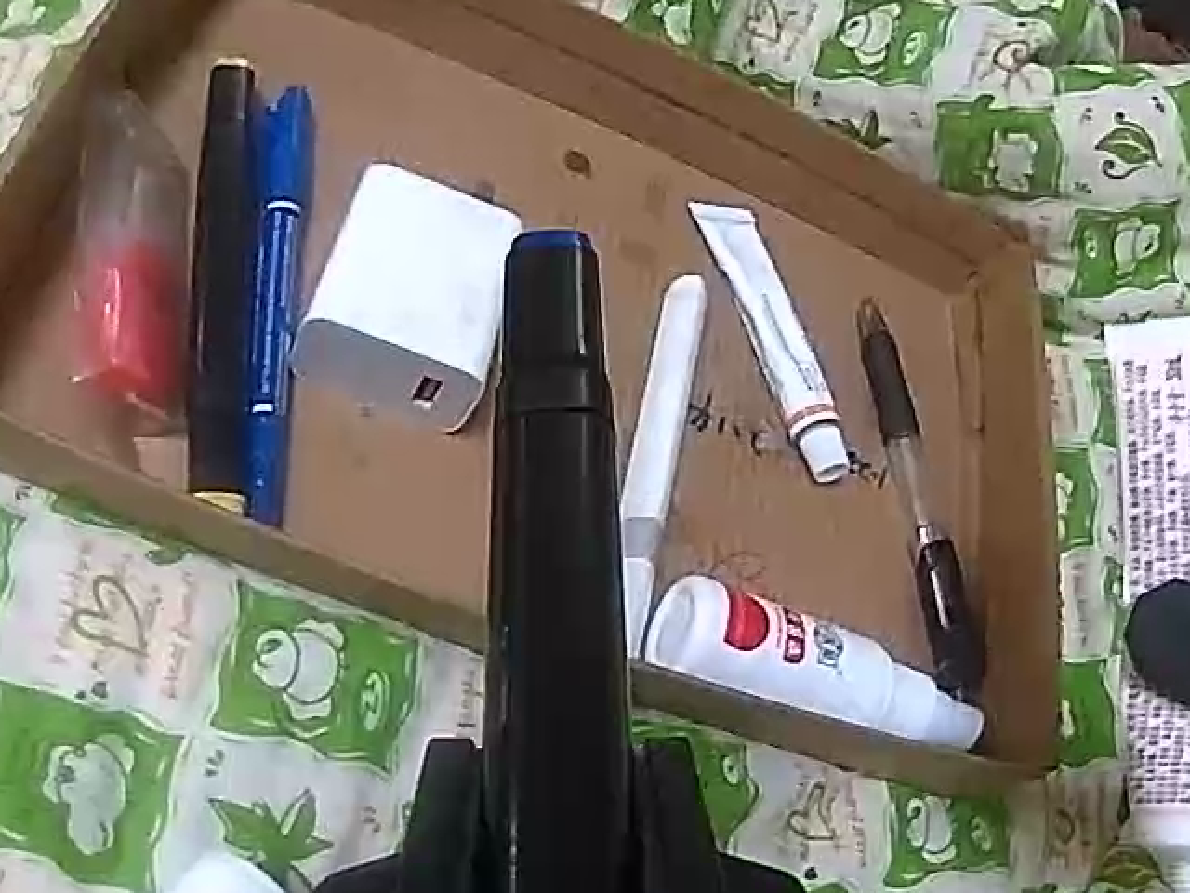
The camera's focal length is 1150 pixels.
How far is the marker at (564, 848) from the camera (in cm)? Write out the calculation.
True span ≈ 1.4 cm
Endpoints: (491, 848), (636, 849)
Apparent span = sqrt((636 - 491)^2 + (849 - 848)^2) = 145 px
Distance = focal length * true span / apparent span = 1150 * 1.4 / 145 = 11.1 cm
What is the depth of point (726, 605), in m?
0.269
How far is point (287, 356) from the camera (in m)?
0.274
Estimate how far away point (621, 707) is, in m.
0.111
